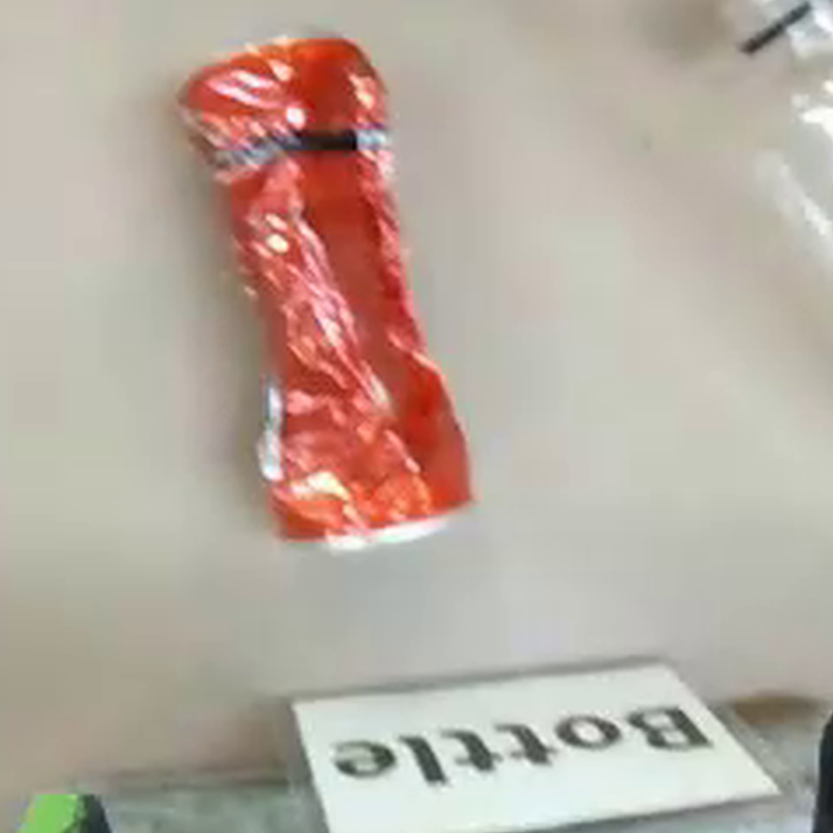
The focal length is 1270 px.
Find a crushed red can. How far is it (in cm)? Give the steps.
Location: (365, 463)
Edge pixels: (269, 42), (383, 540)
Size in pixels = sqrt((383 - 269)^2 + (540 - 42)^2) = 511 px
Actual size: about 12.3 cm
Depth = focal length * actual size / size in pixels = 1270 * 12.3 / 511 = 30.6 cm
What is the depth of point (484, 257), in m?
0.353
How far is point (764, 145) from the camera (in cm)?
36.6
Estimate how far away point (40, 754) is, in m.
0.337
